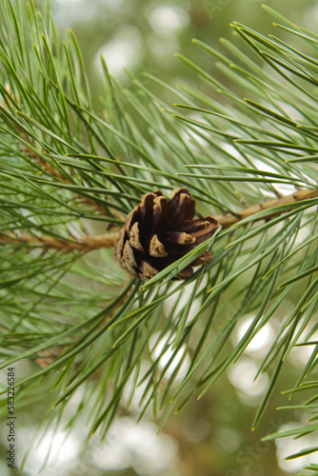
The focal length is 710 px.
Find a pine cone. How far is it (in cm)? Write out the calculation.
Pixel: (162, 234)
Edge pixels: (118, 261), (210, 216)
Apparent span = sqrt((210 - 118)**2 + (261 - 216)**2) = 102 px
Physical span ~ 4.0 cm
Distance from the camera = focal length * physical span / apparent span = 710 * 4.0 / 102 = 27.8 cm
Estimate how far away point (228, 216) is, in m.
0.32
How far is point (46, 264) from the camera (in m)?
0.33
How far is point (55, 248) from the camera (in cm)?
34.4
